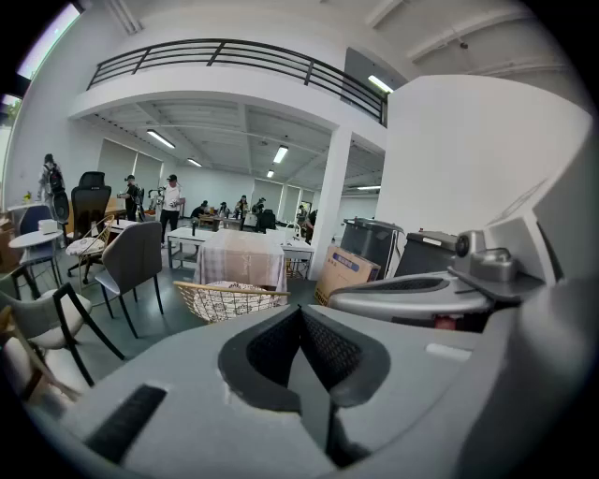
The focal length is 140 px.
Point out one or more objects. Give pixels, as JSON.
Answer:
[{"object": "chair", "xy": [226, 300]}]

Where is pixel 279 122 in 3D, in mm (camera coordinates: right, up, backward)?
(-385, 2163, -2222)

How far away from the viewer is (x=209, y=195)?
187.14 inches

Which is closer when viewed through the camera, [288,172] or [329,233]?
[329,233]

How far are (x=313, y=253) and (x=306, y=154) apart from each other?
296.3 cm

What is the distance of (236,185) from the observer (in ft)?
16.432

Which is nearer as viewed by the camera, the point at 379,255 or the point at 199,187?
the point at 379,255

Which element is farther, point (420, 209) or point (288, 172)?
point (288, 172)

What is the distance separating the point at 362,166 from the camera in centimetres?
358.4

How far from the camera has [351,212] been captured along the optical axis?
5.113 m

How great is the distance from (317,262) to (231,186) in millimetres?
4696

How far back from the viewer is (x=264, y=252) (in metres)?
1.039

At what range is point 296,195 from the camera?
5.110 meters

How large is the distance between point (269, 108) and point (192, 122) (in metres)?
2.035

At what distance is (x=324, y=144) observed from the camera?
9.268 feet

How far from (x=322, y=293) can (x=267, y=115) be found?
9.798 feet

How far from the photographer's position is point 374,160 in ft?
9.990

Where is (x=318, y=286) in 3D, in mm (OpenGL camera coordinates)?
(229, -613, -1656)
